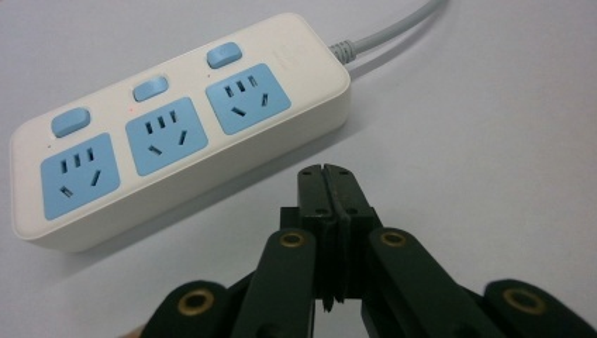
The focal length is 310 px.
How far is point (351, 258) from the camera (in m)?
0.080
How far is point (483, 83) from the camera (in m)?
0.179
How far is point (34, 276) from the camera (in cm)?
15.0
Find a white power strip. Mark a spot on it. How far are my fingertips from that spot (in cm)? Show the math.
Where the fingertips would meet: pixel (324, 189), depth ≈ 11.4 cm
White power strip: pixel (175, 127), depth ≈ 14.5 cm
Forward = object depth - fingertip depth = 14.5 - 11.4 = 3.1 cm
Right of the fingertips ≈ -6.8 cm
Down from the fingertips ≈ -2.7 cm
Total distance = √(forward² + right² + down²) = √(3.1² + (-6.8)² + (-2.7)²) = 7.9 cm
